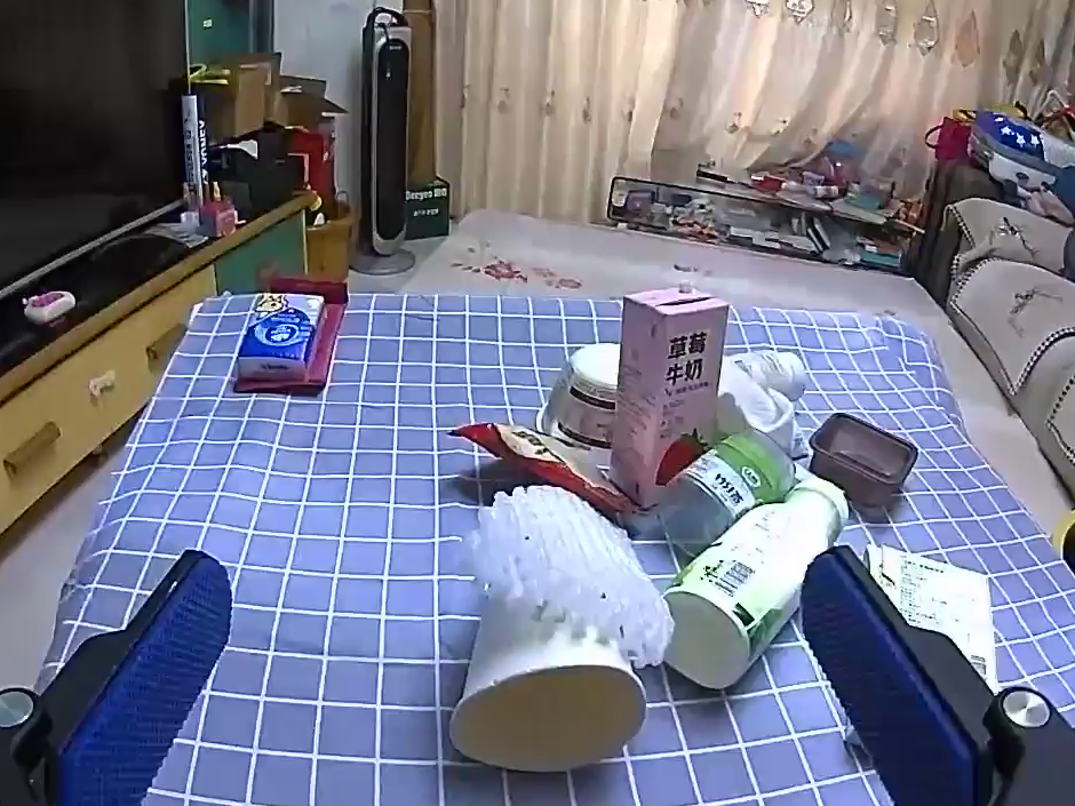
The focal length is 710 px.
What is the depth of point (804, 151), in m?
2.69
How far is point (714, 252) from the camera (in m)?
2.46
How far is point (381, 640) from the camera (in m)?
0.31
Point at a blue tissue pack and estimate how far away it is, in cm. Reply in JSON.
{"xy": [281, 328], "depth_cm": 50.9}
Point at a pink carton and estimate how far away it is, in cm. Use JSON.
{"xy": [669, 328], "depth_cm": 36.5}
